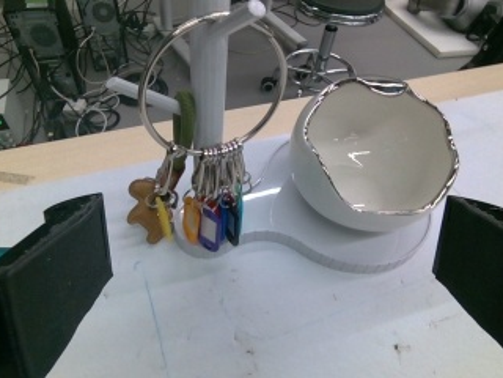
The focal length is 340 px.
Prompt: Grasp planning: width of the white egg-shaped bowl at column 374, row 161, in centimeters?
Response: about 13.5 cm

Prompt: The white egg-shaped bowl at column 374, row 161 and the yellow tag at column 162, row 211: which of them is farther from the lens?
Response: the white egg-shaped bowl

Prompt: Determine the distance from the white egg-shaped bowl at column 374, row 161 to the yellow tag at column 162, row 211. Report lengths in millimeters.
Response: about 208 mm

